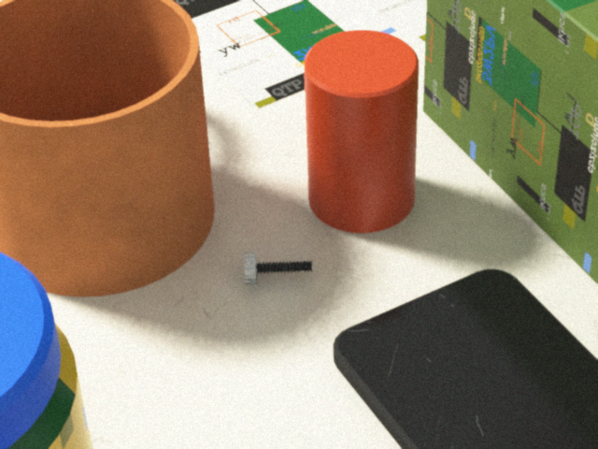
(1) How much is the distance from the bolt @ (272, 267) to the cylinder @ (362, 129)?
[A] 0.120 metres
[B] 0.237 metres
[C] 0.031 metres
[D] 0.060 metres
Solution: D
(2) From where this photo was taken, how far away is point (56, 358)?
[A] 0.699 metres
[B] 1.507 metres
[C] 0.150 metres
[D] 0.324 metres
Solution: D
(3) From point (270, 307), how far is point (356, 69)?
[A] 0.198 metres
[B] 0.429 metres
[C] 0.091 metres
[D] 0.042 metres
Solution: C
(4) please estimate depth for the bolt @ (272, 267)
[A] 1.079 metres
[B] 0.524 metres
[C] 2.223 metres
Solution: B
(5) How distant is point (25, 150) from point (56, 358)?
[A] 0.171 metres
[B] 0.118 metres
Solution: A
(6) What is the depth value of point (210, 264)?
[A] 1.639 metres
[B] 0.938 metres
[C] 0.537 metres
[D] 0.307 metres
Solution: C
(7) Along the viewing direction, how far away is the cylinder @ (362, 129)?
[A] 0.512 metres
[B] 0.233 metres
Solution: A
